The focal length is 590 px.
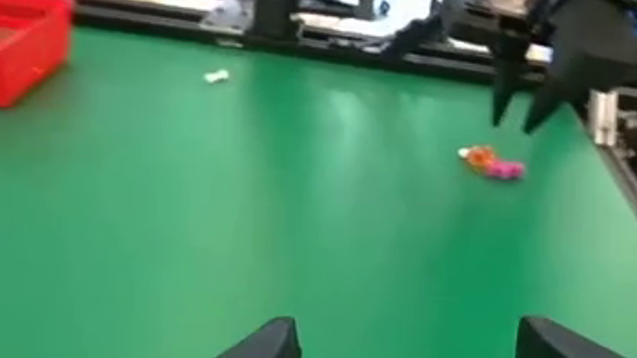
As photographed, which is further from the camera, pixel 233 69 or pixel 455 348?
pixel 233 69

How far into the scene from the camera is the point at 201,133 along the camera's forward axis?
1.724 ft

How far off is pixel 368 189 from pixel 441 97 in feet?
0.782

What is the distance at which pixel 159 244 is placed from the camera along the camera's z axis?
1.263 feet

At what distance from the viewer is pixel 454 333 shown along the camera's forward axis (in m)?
0.343

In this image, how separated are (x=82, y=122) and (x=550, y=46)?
15.00 inches

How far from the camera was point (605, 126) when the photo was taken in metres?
0.622

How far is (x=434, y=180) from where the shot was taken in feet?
1.660

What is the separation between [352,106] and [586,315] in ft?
1.073

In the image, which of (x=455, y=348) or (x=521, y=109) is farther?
(x=521, y=109)

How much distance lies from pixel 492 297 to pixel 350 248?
10.2 cm

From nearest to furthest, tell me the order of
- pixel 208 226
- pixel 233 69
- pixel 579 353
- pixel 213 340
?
pixel 579 353 < pixel 213 340 < pixel 208 226 < pixel 233 69

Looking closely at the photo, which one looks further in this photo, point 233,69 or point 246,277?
point 233,69

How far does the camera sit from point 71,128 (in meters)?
0.504

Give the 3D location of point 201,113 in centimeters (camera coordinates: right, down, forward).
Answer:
(-10.7, -5.9, 56.1)

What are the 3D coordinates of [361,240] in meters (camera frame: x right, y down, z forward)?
(0.031, 0.044, 0.415)

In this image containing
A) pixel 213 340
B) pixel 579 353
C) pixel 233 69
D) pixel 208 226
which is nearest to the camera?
pixel 579 353

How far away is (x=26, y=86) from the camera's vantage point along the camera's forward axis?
1.795 ft

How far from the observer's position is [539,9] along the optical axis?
1.447 ft

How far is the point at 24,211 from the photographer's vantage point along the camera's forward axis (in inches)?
15.56

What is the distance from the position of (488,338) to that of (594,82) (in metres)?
0.191

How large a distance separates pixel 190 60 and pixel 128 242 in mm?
334

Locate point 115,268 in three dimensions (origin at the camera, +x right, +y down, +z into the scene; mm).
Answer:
(-121, 54, 357)
